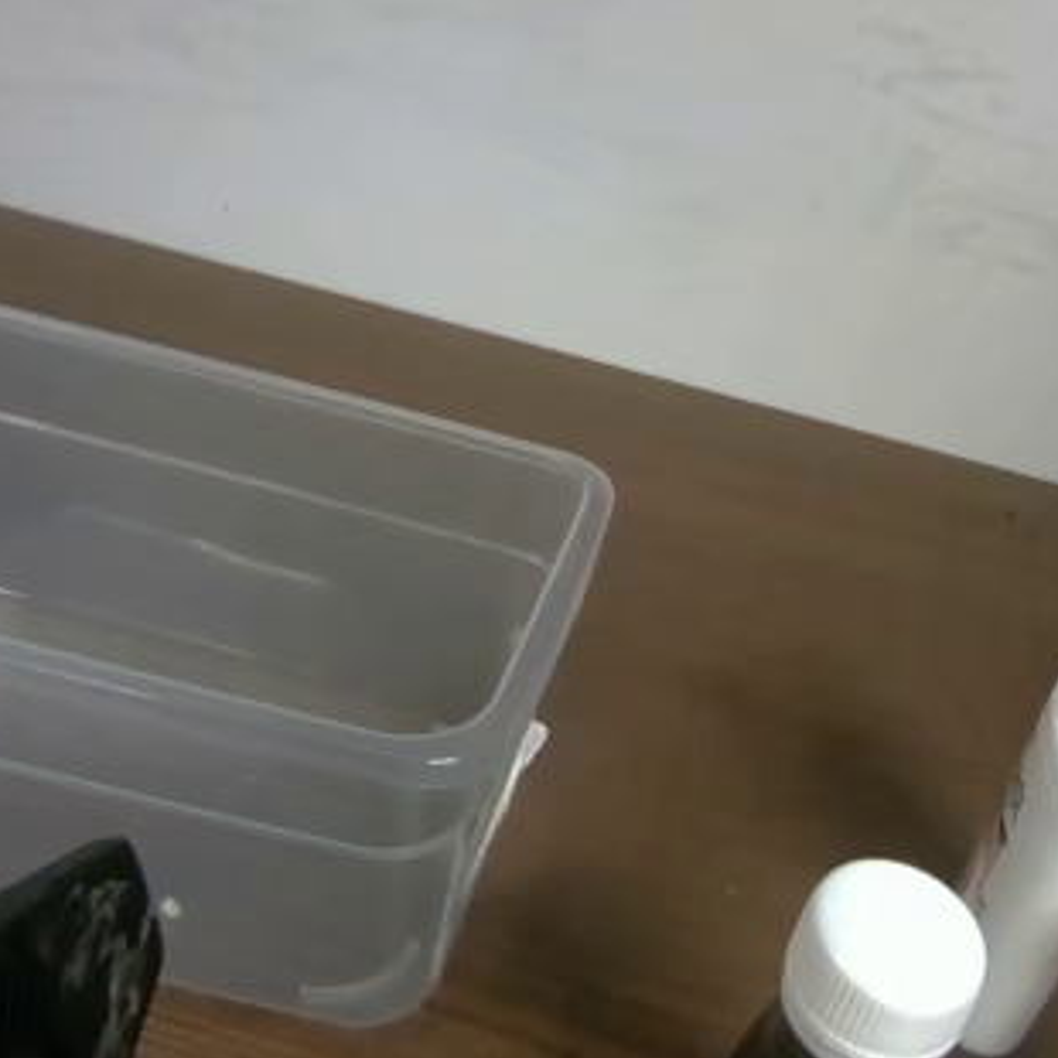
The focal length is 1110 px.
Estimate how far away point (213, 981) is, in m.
0.255
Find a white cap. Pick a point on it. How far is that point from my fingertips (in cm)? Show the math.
Where the fingertips would meet: pixel (680, 902), depth ≈ 9.5 cm
White cap: pixel (885, 960), depth ≈ 16.7 cm
Ahead = object depth - fingertip depth = 16.7 - 9.5 = 7.2 cm
Right of the fingertips ≈ 3.1 cm
Down from the fingertips ≈ 3.6 cm
Distance = √(ahead² + right² + down²) = √(7.2² + 3.1² + 3.6²) = 8.6 cm
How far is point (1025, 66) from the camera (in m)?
0.528
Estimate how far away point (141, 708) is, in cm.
20.3
